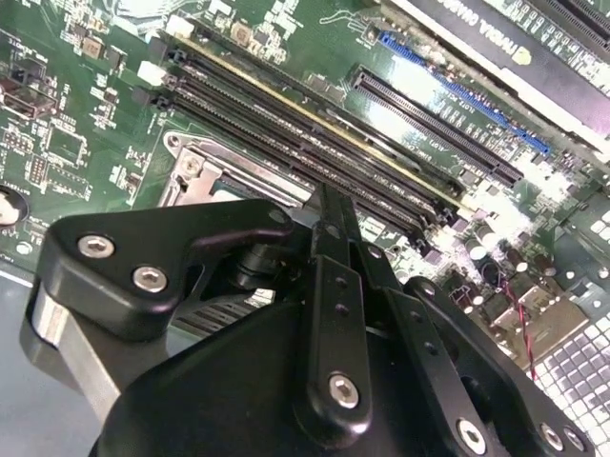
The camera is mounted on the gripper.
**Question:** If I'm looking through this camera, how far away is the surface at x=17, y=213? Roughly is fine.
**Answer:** 197 mm

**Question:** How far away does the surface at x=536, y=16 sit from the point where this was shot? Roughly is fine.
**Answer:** 150 mm

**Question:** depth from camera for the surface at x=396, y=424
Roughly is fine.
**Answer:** 70 mm

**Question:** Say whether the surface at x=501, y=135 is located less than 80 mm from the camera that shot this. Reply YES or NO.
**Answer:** NO

